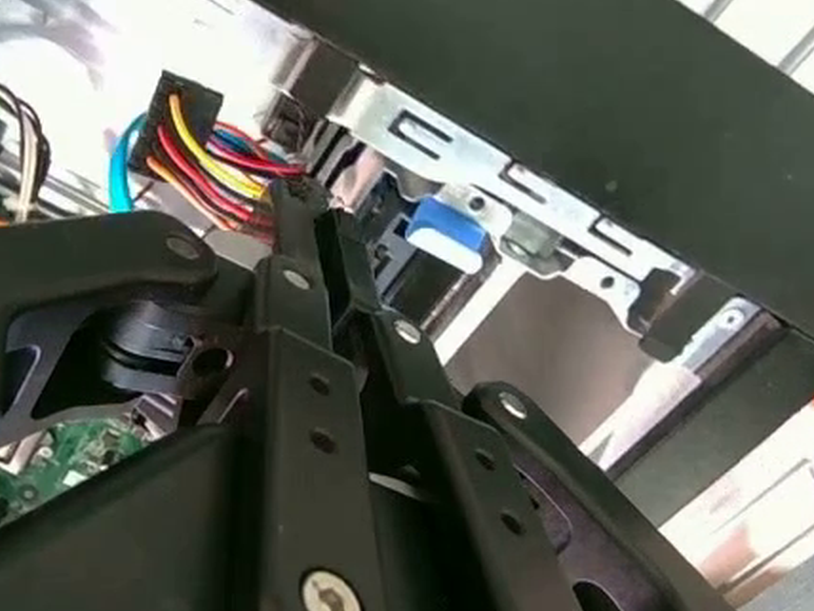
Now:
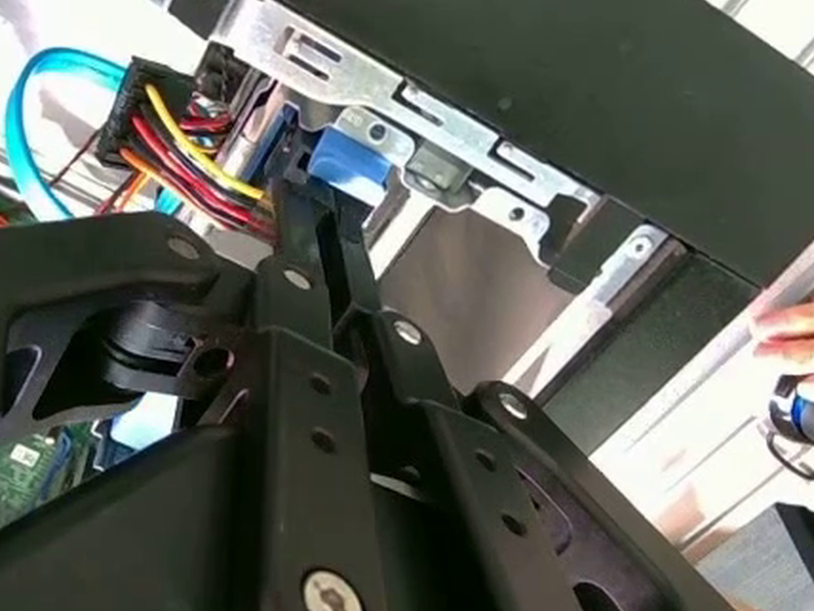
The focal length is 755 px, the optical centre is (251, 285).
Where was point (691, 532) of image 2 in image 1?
[741, 571]
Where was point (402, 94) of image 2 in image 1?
[508, 173]
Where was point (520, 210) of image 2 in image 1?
[611, 279]
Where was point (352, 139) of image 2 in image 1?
[450, 209]
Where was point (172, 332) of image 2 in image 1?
moved
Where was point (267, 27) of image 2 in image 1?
[383, 109]
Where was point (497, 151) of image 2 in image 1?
[596, 227]
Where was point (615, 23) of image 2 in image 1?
[722, 113]
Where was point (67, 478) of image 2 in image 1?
hidden
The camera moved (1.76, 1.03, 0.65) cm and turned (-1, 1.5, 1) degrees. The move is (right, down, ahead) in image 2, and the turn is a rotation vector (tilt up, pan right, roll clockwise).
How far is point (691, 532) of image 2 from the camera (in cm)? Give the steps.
In image 1: (741, 571)
Lens distortion: small
Without the rotation = (741, 571) rotated by (1, -1.5, -1) degrees = (715, 543)
Disparity in x = 715 − 691 = 24 px
Pixels from centre = 715 − 251 = 464 px
Depth = (focal length × move right − pixels from centre × move ahead) ÷ disparity = (755 × 1.76 − 464 × 0.65) ÷ 24 = (1328.8 − 301.6) ÷ 24 = 1027.2 ÷ 24 = 42.8 cm
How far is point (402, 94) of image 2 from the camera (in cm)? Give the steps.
In image 1: (508, 173)
Lens distortion: small
Without the rotation = (508, 173) rotated by (1, -1.5, -1) degrees = (485, 156)
Disparity in x = 485 − 402 = 83 px
Pixels from centre = 485 − 251 = 234 px
Depth = (focal length × move right − pixels from centre × move ahead) ÷ disparity = (755 × 1.76 − 234 × 0.65) ÷ 83 = (1328.8 − 152.1) ÷ 83 = 1176.7 ÷ 83 = 14.2 cm
